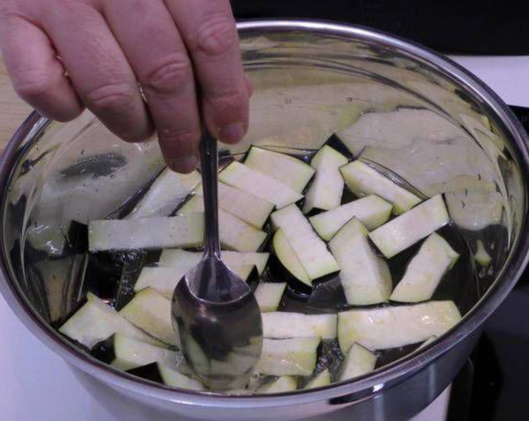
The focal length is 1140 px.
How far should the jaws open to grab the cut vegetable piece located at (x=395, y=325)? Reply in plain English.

To grasp the cut vegetable piece located at (x=395, y=325), the gripper must open about 1.9 cm.

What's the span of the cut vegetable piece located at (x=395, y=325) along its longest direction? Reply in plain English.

Measured end to end, the cut vegetable piece located at (x=395, y=325) is approximately 6.0 cm.

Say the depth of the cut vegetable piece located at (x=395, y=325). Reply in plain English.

The z-distance from the camera to the cut vegetable piece located at (x=395, y=325) is 55.4 cm.

